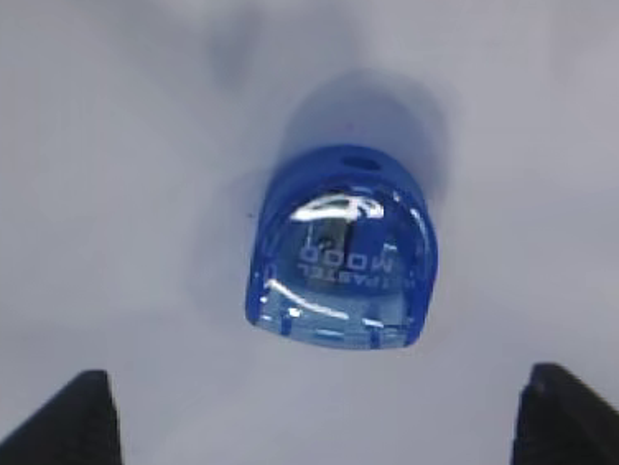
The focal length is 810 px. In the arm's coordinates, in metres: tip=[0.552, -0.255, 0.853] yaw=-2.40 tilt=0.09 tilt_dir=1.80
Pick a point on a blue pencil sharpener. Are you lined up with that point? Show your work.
Blue pencil sharpener: pixel (344, 256)
Going straight down, the gripper lands at: (317, 258)
Gap right in the image: about 0.006 m
Gap up in the image: about 0.000 m
Image right, in the arm's axes = (cos(yaw), sin(yaw)) = (cos(-2.40), sin(-2.40)) = (-0.737, -0.675)
Image up, in the arm's axes = (-sin(yaw), cos(yaw)) = (0.675, -0.737)
Move = gap right * image right + gap up * image up = 0.006 * (-0.737, -0.675) + 0.000 * (0.675, -0.737) = (-0.004, -0.004) m
Goal = tip + move = (0.552, -0.255) + (-0.004, -0.004) = (0.548, -0.259) m
Length of the move = sqrt((-0.004)^2 + (-0.004)^2) = 0.006 m
Lined up (within 0.02 m)? 0.006 < 0.02, so yes
